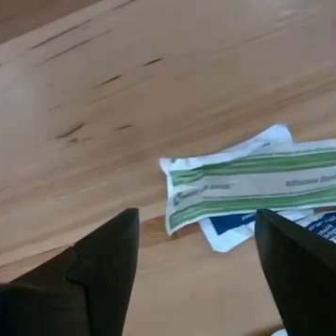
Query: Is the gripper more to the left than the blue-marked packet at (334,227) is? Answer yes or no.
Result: yes
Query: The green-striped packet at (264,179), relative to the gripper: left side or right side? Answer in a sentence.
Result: The side of the gripper that the green-striped packet at (264,179) is on is the right.
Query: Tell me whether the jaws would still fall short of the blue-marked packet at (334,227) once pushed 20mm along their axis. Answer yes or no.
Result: yes
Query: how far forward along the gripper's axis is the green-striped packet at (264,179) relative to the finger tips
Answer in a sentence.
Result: The along-axis distance from the fingertips to the green-striped packet at (264,179) works out to 28mm.
